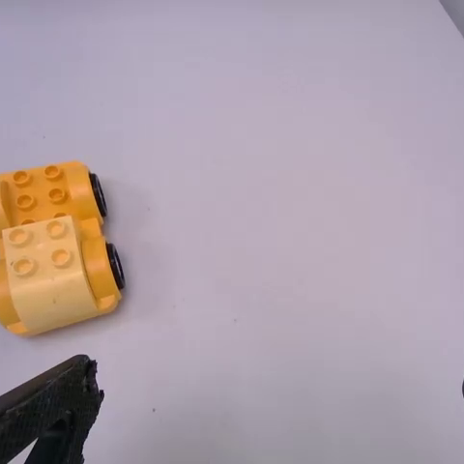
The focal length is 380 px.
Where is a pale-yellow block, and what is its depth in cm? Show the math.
Position in the image: (50, 295)
Edges: (35, 223), (60, 326)
Span in the image = sqrt((60 - 35)^2 + (326 - 223)^2) = 106 px
Physical span ≈ 5.2 cm
Depth = focal length * physical span / span in the image = 380 * 5.2 / 106 = 18.6 cm
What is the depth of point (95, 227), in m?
0.209
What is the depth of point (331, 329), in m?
0.233
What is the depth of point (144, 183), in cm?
25.0
